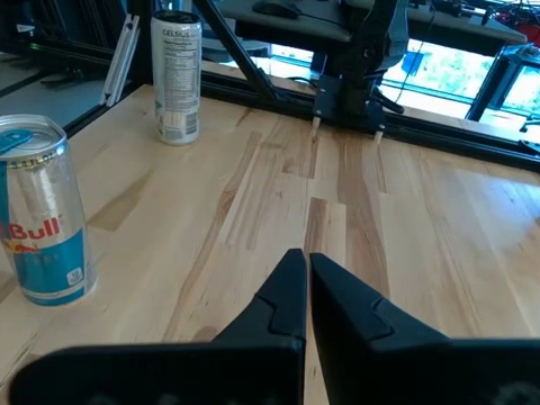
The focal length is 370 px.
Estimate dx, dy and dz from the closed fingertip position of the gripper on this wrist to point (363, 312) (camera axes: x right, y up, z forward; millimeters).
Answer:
(4, -2, -41)

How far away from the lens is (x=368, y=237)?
1.331 feet

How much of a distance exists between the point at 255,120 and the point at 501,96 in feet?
11.57

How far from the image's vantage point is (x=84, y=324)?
27.5 cm

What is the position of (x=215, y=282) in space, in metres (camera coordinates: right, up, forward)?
(-0.048, -0.071, 0.324)

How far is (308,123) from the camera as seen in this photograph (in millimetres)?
619

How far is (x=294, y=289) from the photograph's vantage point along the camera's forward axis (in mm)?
77

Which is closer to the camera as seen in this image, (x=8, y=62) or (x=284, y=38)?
(x=284, y=38)

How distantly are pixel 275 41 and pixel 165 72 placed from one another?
1.956ft

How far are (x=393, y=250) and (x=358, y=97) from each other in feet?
1.00

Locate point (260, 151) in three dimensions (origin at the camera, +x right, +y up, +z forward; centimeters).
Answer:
(-1.3, 7.3, 52.0)

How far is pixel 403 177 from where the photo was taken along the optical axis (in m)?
0.53

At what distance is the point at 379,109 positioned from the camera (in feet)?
2.11

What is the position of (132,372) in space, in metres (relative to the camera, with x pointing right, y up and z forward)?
(-0.013, -0.016, 0.035)

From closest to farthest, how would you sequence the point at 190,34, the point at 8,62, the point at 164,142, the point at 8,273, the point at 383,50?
the point at 8,273 → the point at 190,34 → the point at 164,142 → the point at 383,50 → the point at 8,62

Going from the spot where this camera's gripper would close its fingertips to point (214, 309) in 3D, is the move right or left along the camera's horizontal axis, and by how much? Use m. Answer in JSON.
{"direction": "left", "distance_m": 0.059}

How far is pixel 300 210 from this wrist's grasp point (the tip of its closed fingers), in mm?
318

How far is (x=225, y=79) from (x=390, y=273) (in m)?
0.47

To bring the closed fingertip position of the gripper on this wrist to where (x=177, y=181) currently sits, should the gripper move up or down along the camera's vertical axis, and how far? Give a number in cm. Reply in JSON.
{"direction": "up", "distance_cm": 4.3}

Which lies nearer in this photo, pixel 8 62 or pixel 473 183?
pixel 473 183

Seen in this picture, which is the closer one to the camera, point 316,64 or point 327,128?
point 327,128

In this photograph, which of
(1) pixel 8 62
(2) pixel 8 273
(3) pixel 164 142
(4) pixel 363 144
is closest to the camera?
(2) pixel 8 273

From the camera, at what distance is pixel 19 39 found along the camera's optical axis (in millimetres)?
639

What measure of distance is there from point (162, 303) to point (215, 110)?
1.245 feet

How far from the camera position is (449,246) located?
41.6 cm

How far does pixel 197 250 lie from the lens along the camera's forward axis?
353mm
